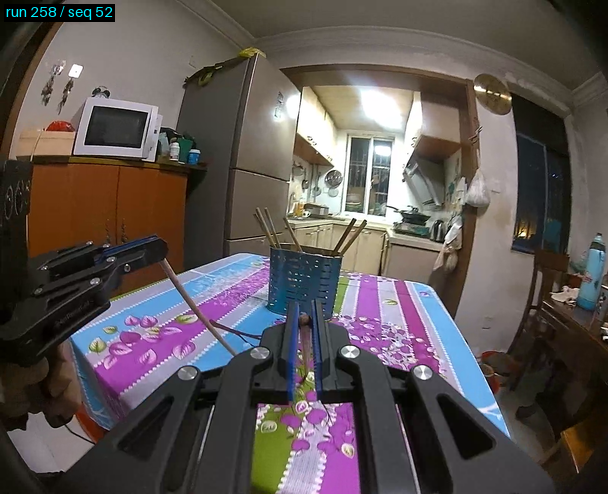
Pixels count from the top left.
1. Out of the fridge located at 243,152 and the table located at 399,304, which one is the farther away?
the fridge
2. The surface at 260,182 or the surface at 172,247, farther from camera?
the surface at 260,182
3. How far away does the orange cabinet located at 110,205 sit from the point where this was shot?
approx. 26.2in
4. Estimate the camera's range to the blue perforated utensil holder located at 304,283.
approx. 18.0in
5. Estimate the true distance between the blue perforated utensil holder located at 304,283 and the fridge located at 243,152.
approx. 33.8in
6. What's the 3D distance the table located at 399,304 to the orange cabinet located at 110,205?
approx. 42.1in
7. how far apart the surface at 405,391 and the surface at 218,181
approx. 46.7in
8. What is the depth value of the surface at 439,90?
approx. 51.2in
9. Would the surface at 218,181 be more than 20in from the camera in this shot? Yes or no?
yes
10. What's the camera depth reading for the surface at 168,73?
approx. 38.0in
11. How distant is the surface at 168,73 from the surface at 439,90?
approx. 78.4in
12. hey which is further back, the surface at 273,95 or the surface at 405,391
the surface at 273,95
